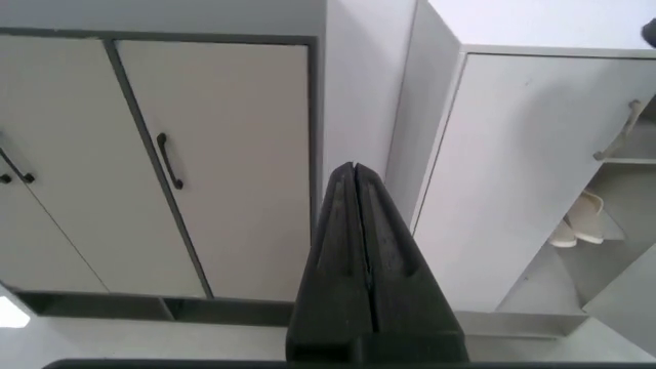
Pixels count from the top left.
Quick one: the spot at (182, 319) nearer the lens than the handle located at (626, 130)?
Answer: no
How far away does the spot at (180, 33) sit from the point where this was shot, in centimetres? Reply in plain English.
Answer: In this image, the depth of the spot at (180, 33) is roughly 39 centimetres.
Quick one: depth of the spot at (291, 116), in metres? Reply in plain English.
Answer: Along the camera's viewing axis, the spot at (291, 116) is 0.45 metres out.
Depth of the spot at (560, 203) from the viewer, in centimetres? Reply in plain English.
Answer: From the lens, the spot at (560, 203) is about 54 centimetres away.
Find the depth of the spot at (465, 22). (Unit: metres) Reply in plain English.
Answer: The distance between the lens and the spot at (465, 22) is 0.43 metres.
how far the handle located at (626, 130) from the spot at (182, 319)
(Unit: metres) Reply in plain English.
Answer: A straight line from the handle located at (626, 130) to the spot at (182, 319) would be 1.02 metres long.
